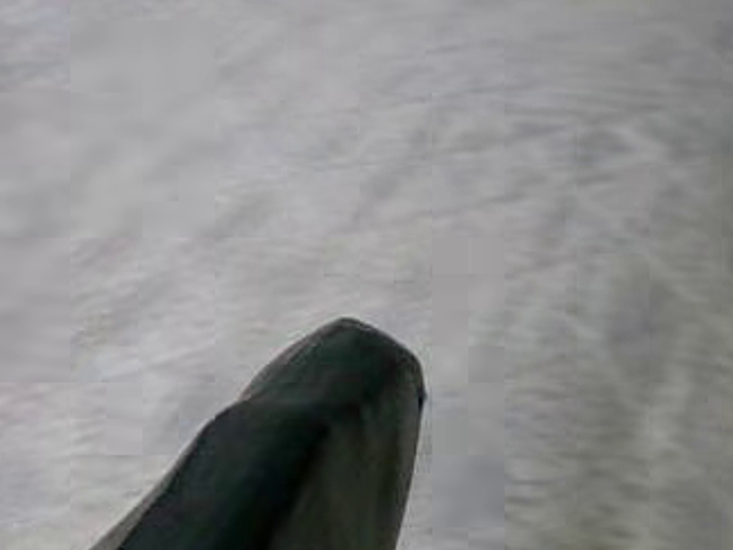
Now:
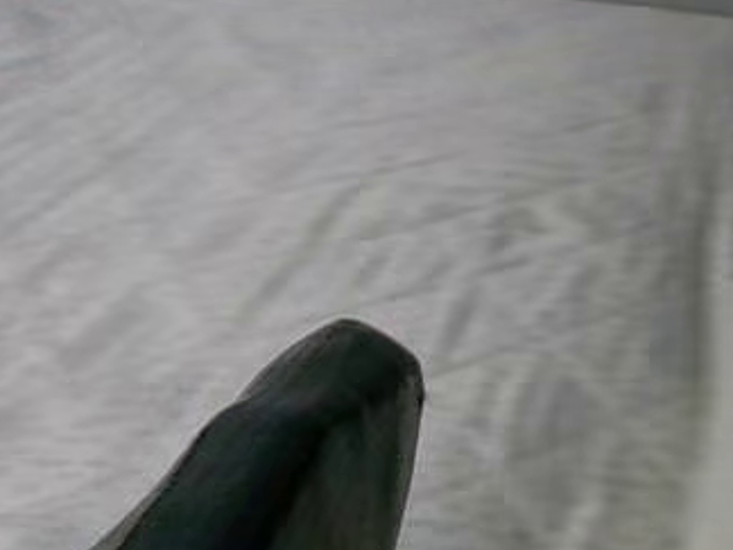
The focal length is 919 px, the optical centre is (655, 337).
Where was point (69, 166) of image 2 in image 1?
[186, 77]
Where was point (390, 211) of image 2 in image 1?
[483, 128]
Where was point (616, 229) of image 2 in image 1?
[694, 151]
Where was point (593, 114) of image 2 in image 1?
[670, 48]
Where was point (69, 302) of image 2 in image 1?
[199, 193]
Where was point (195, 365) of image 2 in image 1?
[317, 252]
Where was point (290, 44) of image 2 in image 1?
out of view
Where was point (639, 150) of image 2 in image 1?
[714, 82]
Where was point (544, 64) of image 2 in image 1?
[621, 2]
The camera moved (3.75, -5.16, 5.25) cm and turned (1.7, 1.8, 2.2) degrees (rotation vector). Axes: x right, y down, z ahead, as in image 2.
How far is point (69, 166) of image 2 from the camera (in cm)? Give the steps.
Same point in image 1: (186, 77)
Lens distortion: small
Without the rotation = (186, 77) rotated by (-1.7, -1.8, -2.2) degrees = (144, 121)
Disparity in x = 144 - 69 = 75 px
Pixels from centre = 144 - 655 = -511 px
Depth = (focal length * move right - pixels from centre * move ahead) / disparity = (919 * 3.75 - (-511) * 5.25) / 75 = (3446.25 - (-2682.75)) / 75 = 6129 / 75 = 81.7 cm
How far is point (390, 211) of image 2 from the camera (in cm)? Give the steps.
Same point in image 1: (483, 128)
Lens distortion: small
Without the rotation = (483, 128) rotated by (-1.7, -1.8, -2.2) degrees = (447, 163)
Disparity in x = 447 - 390 = 57 px
Pixels from centre = 447 - 655 = -208 px
Depth = (focal length * move right - pixels from centre * move ahead) / disparity = (919 * 3.75 - (-208) * 5.25) / 57 = (3446.25 - (-1092)) / 57 = 4538.25 / 57 = 79.6 cm
